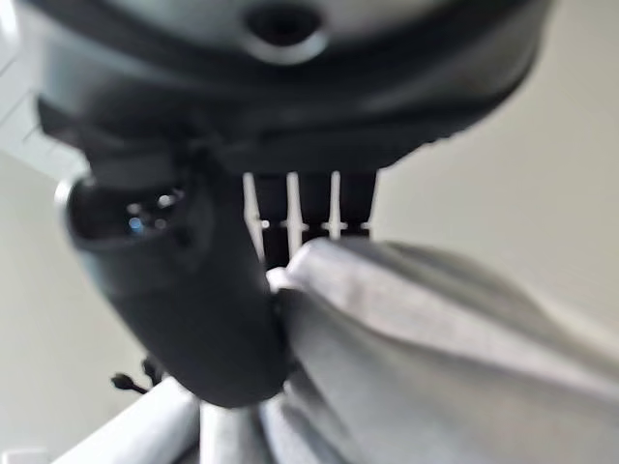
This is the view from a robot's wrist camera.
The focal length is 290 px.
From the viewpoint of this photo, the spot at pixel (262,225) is thirteen centimetres away.
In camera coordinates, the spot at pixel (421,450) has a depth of seven centimetres.
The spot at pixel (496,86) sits six centimetres from the camera.
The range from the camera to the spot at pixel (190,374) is eight centimetres.
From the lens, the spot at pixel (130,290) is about six centimetres away.
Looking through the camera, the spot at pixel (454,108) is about six centimetres away.
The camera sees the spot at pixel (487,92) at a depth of six centimetres.
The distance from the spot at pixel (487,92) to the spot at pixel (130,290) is nine centimetres.
